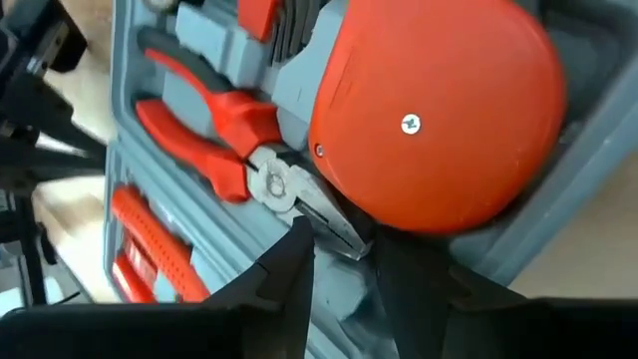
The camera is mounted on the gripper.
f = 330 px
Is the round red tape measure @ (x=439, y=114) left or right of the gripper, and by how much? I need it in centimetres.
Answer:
right 1.6 cm
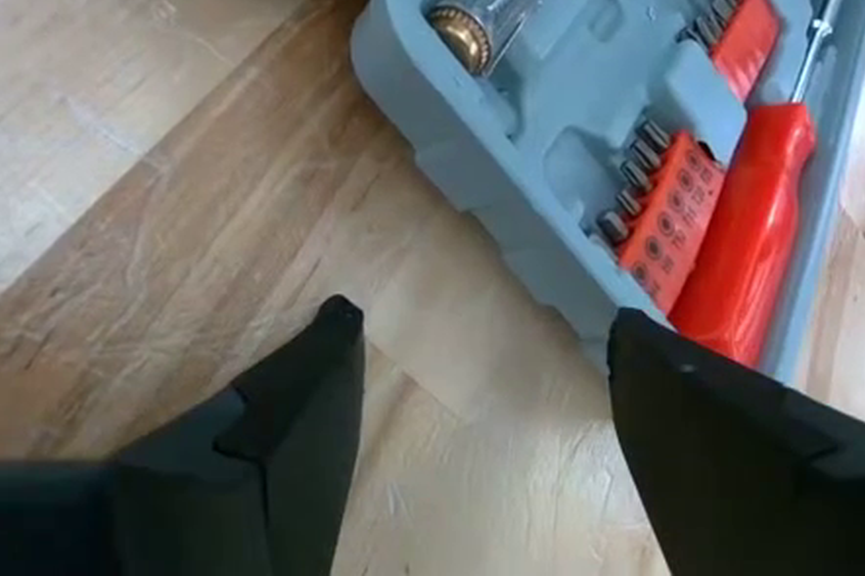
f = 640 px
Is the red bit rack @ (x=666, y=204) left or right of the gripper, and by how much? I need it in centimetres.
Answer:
right 3.8 cm
